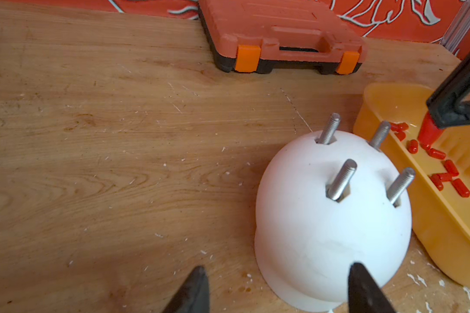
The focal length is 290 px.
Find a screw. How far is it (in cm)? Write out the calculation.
Pixel: (349, 168)
Opposite edges: (330, 198), (353, 160)
Span in the image = √((353 − 330)² + (198 − 160)²) = 44 px
Real span ≈ 2.6 cm
Distance = focal length × real span / span in the image = 290 × 2.6 / 44 = 17.1 cm
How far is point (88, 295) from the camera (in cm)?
20.0
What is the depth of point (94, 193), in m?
0.25
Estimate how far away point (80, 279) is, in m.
0.20
